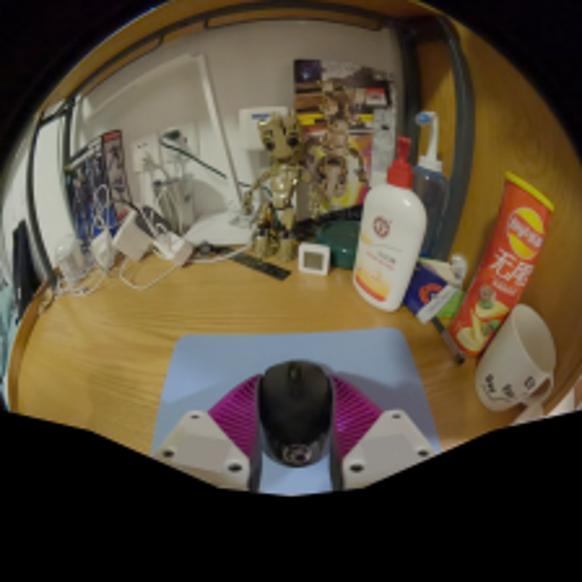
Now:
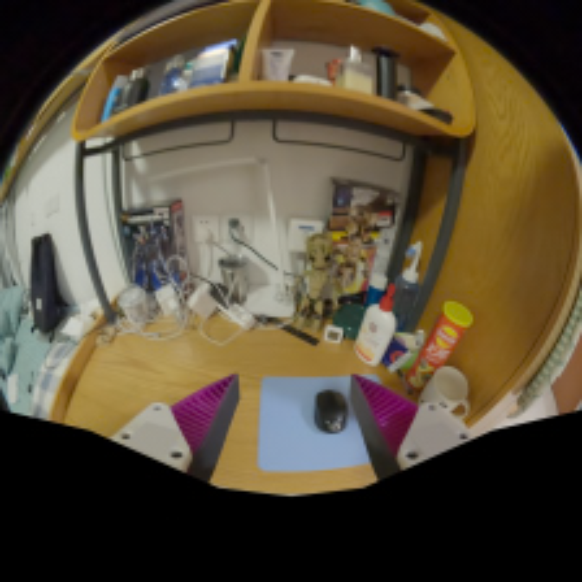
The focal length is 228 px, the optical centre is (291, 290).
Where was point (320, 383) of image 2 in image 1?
[285, 346]
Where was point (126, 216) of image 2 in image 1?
[68, 165]
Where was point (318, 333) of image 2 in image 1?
[289, 262]
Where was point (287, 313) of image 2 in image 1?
[242, 238]
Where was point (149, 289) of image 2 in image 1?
[88, 239]
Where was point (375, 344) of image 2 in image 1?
[389, 262]
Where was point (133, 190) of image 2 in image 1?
[81, 140]
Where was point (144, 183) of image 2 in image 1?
[89, 127]
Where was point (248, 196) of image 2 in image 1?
[189, 101]
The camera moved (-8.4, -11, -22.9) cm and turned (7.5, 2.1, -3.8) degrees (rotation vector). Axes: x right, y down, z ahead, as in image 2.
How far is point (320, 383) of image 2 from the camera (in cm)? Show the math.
In image 1: (285, 346)
Lens distortion: too large to triangulate
Depth by eye ≈ 45.6 cm
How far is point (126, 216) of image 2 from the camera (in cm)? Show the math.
In image 1: (68, 165)
Lens distortion: too large to triangulate
Depth by eye ≈ 49.6 cm
